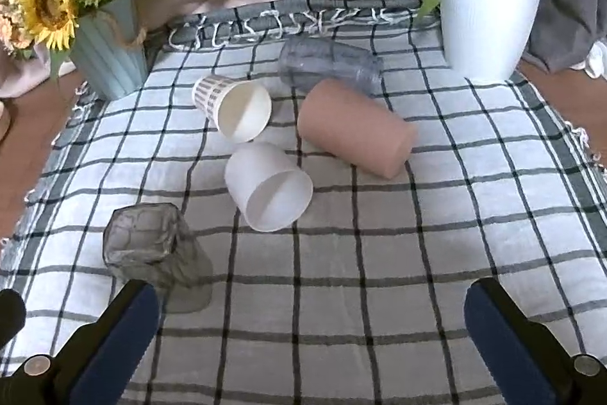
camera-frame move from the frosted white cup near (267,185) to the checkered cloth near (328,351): 0.050 m right, 0.127 m down and 0.051 m back
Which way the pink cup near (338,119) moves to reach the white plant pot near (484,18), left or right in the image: right.
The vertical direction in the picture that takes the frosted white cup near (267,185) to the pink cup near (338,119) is up.
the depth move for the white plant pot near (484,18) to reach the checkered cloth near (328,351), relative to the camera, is closer
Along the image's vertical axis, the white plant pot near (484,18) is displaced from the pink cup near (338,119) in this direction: up.
